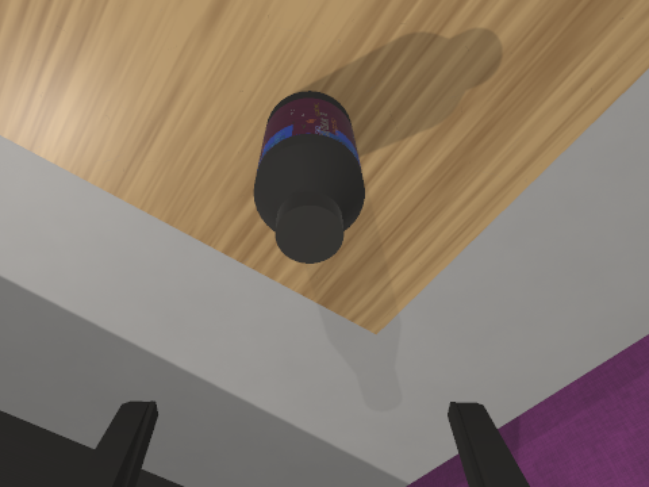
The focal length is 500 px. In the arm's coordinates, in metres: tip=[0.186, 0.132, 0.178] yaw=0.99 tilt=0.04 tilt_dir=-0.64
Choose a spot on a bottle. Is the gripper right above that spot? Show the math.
Bottle: pixel (308, 176)
Spot straight below the gripper: (305, 222)
Offset right in the picture ≈ 0.002 m
Offset up in the picture ≈ 0.012 m
Picture right, in the arm's axes = (cos(yaw), sin(yaw)) = (cos(0.99), sin(0.99)) = (0.549, 0.836)
Picture up, in the arm's axes = (-sin(yaw), cos(yaw)) = (-0.836, 0.549)
Move = offset right × picture right + offset up × picture up = 0.002 × (0.549, 0.836) + 0.012 × (-0.836, 0.549) = (-0.009, 0.008) m
Target = tip + move = (0.186, 0.132) + (-0.009, 0.008) = (0.177, 0.140) m
Distance to move = √((-0.009)² + 0.008²) = 0.012 m
Lined up (within 0.02 m)? 0.012 < 0.02, so yes
